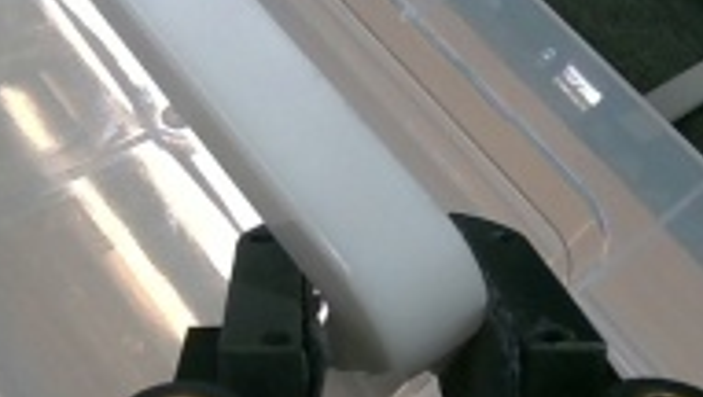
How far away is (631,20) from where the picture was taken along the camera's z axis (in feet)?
5.07

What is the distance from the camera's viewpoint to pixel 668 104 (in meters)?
1.41

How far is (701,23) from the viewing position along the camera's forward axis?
5.230 feet

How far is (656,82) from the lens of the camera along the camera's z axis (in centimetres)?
147.4
